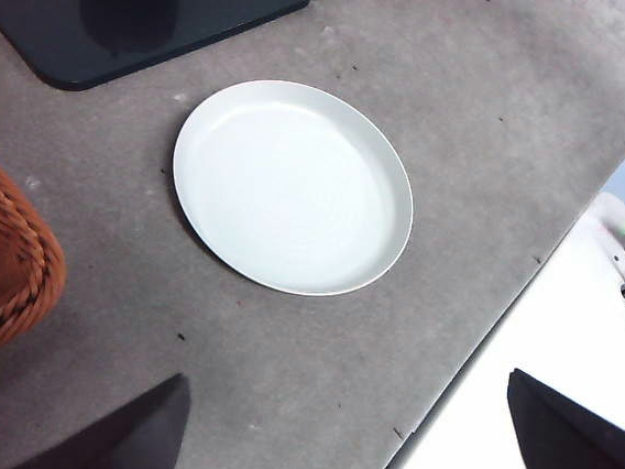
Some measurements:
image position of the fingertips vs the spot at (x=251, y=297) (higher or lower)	Lower.
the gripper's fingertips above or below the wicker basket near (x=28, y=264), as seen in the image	Below.
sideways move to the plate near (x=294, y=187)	Left: 45 mm.
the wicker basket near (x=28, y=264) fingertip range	203 mm.
